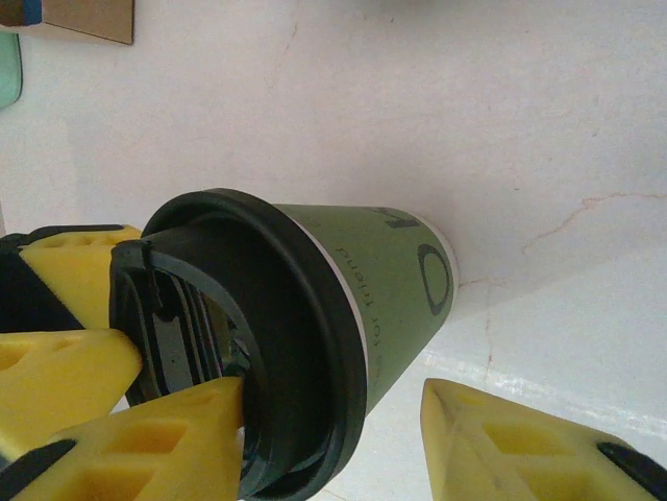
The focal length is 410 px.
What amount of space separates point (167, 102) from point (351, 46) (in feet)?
0.526

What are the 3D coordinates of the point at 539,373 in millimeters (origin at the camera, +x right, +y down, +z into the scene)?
(85, 50, 167)

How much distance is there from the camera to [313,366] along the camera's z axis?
3.51 inches

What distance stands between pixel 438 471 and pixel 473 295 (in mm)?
109

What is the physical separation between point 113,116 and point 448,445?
0.369 meters

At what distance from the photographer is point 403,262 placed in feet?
0.428

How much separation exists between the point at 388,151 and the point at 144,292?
0.128 metres

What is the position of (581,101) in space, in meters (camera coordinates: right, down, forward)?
(0.089, -0.053, 0.144)

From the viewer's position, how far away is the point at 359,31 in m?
0.192

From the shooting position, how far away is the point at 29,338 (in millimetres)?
112

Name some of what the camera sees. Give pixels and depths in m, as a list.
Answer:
- lid [261,344]: 0.083 m
- cup [386,271]: 0.118 m

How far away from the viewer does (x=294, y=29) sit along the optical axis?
0.214 m

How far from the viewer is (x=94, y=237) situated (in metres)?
0.171

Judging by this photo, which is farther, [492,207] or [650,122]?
[492,207]

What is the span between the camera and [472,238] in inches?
6.90

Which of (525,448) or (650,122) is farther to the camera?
(650,122)

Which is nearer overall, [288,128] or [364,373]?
[364,373]

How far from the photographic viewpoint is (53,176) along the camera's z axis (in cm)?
44.0
